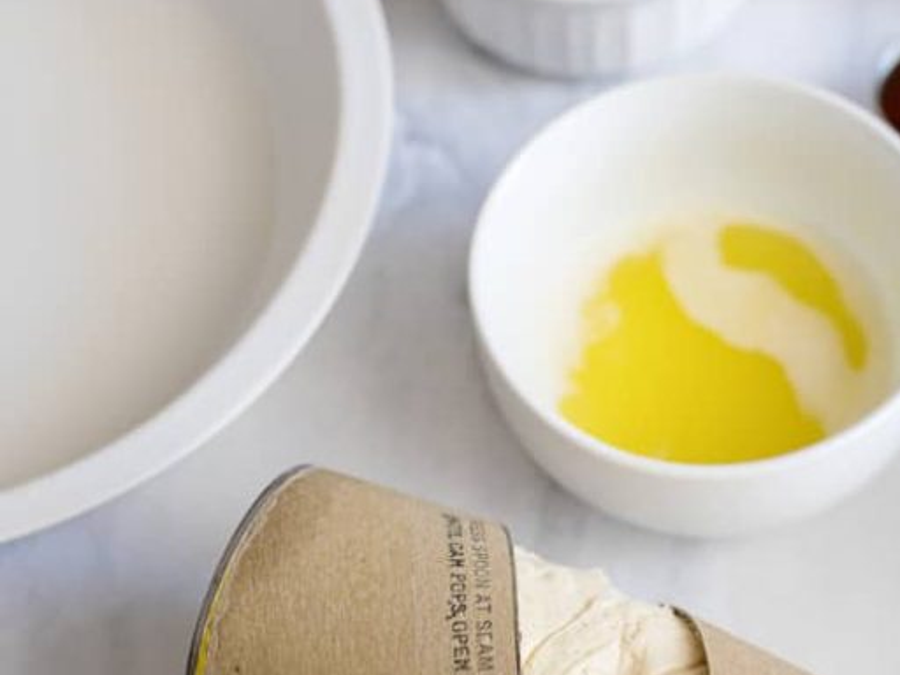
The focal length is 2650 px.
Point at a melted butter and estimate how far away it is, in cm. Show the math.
Pixel: (718, 348)
Endpoints: (573, 366), (865, 334)
Size in the image = √((865 − 573)² + (366 − 334)²) = 294 px
True size ≈ 6.6 cm
Distance = focal length × true size ÷ size in the image = 2650 × 6.6 ÷ 294 = 59.5 cm
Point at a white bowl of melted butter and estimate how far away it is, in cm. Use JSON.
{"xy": [712, 299], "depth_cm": 60.4}
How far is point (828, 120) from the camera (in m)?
0.60
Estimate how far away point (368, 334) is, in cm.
61.7
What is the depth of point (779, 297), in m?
0.61
